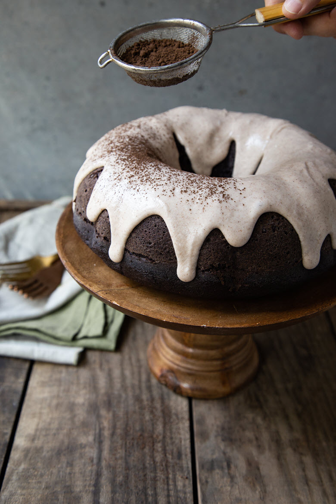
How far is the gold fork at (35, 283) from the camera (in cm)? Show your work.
Endpoints: (11, 290), (61, 262)
Physical size ≈ 5.8 cm
Size in pixels = √((61 − 11)² + (290 − 262)²) = 57 px
Focal length ≈ 960 px
Distance = focal length × physical size ÷ size in pixels = 960 × 5.8 ÷ 57 = 97.7 cm
